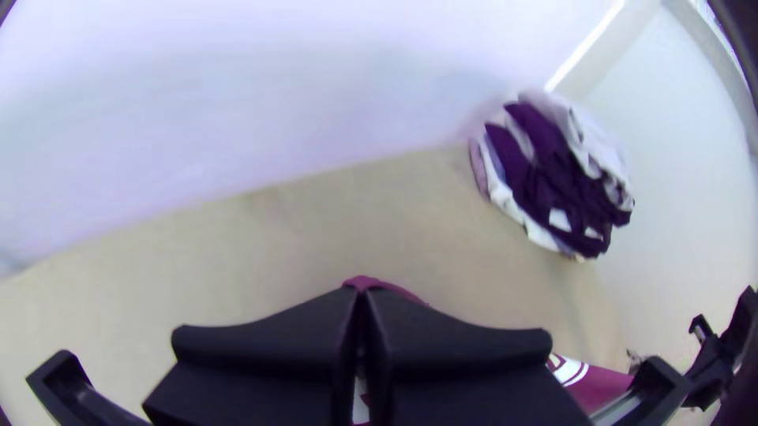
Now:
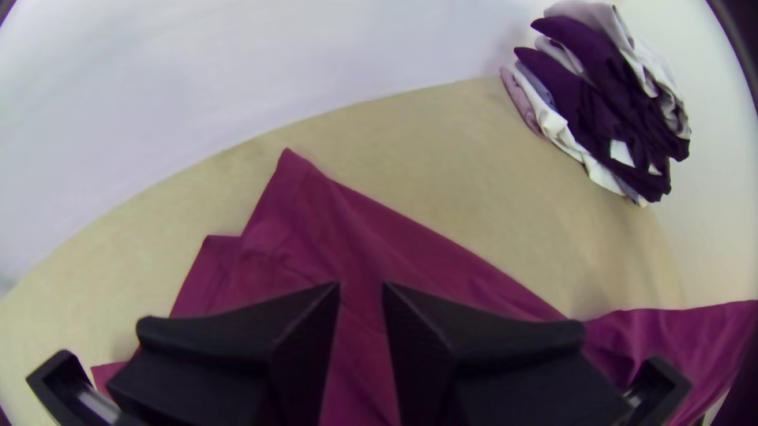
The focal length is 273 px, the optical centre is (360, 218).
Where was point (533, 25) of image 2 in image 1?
[504, 106]
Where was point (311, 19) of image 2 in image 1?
[326, 90]
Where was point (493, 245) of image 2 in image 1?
[433, 283]
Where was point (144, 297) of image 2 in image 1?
[187, 292]
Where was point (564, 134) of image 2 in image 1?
[509, 203]
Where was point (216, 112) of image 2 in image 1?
[240, 152]
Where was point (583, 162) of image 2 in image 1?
[523, 225]
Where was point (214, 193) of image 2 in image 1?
[245, 224]
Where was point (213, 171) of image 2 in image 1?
[244, 206]
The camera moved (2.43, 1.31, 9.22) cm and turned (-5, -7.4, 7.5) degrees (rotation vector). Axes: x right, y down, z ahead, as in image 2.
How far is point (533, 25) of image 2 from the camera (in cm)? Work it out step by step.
Match in image 1: (504, 106)
Lens distortion: too large to triangulate
Estimated depth ≈ 25.9 cm
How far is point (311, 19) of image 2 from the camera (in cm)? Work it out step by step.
Match in image 1: (326, 90)
Lens distortion: too large to triangulate
Estimated depth ≈ 21.8 cm
